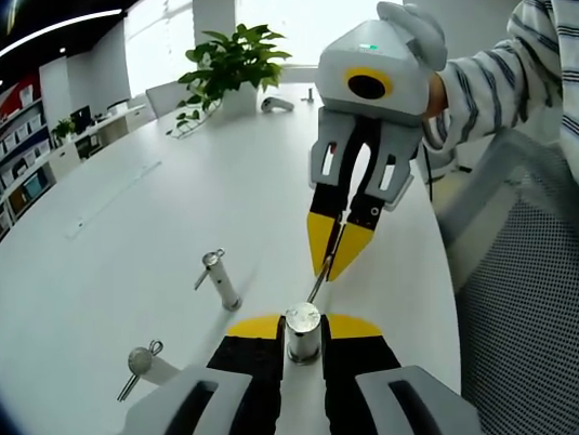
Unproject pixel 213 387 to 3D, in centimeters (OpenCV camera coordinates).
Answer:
(-2.4, 5.3, 5.3)

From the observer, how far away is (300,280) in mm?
215

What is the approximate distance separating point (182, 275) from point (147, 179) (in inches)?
12.16

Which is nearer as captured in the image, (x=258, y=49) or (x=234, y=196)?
(x=234, y=196)

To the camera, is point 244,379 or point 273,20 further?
point 273,20

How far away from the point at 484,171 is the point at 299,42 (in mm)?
2458

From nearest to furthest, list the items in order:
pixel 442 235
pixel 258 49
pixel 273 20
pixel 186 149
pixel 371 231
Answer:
pixel 371 231 → pixel 442 235 → pixel 186 149 → pixel 258 49 → pixel 273 20

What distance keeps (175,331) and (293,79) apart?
2512mm

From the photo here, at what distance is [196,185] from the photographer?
0.377 m

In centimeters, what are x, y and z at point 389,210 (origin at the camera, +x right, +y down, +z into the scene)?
(7.3, -0.5, 15.6)

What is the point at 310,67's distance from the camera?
1.994 m

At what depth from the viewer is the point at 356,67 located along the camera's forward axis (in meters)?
0.103

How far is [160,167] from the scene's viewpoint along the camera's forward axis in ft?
1.526

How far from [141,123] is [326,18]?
8.703 feet

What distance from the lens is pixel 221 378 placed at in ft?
0.183

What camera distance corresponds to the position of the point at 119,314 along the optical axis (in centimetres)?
17.9

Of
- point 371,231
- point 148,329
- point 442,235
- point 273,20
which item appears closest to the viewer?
point 371,231

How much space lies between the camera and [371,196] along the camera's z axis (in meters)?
0.152

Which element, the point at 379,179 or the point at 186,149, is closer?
the point at 379,179

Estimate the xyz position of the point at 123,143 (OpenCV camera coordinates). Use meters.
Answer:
(-0.703, -0.308, 0.740)

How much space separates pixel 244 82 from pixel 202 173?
0.483 m

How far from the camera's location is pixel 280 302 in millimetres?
198

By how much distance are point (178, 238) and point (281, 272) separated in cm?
14.7
